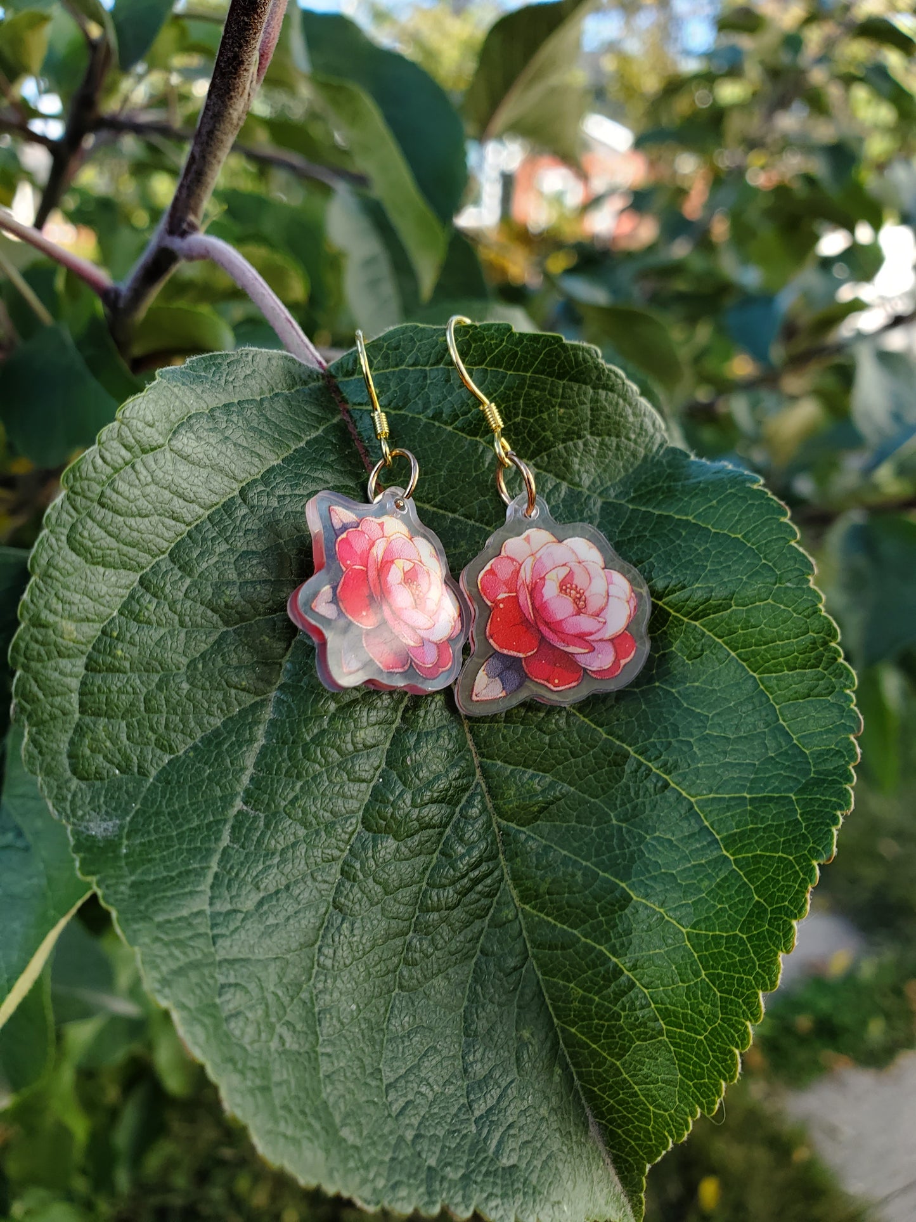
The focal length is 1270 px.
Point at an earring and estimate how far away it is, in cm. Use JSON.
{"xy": [545, 598], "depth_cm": 13.9}
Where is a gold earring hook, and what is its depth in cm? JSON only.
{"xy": [492, 422], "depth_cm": 13.3}
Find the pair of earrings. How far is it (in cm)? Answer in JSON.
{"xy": [499, 602], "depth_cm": 13.8}
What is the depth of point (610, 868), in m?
0.124
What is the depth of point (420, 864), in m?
0.121
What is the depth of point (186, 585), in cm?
12.1
